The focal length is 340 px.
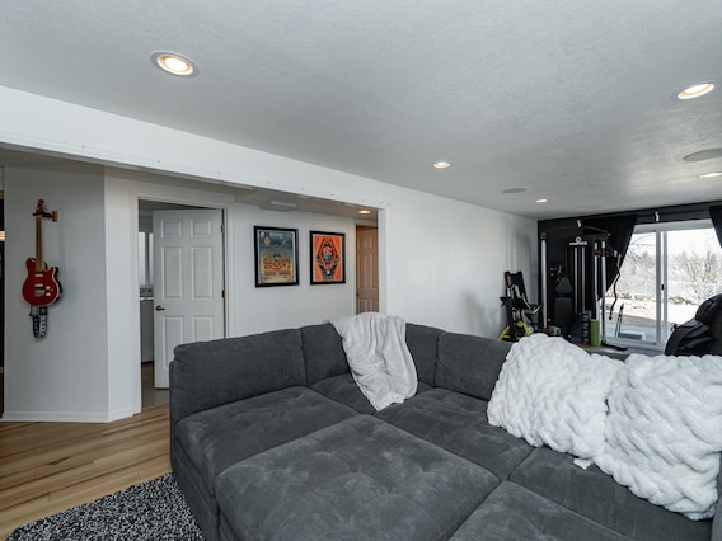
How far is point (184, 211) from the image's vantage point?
3.83 m

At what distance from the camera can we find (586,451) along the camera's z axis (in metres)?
1.43

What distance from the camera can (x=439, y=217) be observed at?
4285mm

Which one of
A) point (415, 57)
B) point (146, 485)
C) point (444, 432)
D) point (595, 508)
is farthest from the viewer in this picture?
point (146, 485)

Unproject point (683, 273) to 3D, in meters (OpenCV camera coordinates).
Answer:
(5.03, 0.05, 5.07)

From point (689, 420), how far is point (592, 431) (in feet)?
1.13

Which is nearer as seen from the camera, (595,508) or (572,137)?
(595,508)

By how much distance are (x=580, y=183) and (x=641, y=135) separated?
138 centimetres

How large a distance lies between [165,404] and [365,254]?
3.26m

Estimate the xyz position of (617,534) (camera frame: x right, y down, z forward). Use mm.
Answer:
(826, 849, 1058)

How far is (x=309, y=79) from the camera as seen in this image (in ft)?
5.44

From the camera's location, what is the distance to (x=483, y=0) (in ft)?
3.74

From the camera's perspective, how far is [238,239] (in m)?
4.04

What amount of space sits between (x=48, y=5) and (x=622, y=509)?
2701 millimetres

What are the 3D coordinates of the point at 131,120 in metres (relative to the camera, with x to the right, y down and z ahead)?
(-1.40, -0.92, 2.16)

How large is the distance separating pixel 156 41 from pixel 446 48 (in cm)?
117

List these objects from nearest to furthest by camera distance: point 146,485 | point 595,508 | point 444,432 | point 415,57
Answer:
point 595,508 → point 415,57 → point 444,432 → point 146,485

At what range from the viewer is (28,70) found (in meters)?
1.66

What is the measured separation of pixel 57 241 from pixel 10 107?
1.70 metres

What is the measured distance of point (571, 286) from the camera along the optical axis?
5.87 meters

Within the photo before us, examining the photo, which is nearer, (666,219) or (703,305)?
(703,305)

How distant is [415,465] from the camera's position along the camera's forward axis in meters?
1.43

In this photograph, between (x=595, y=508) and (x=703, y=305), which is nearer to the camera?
(x=595, y=508)
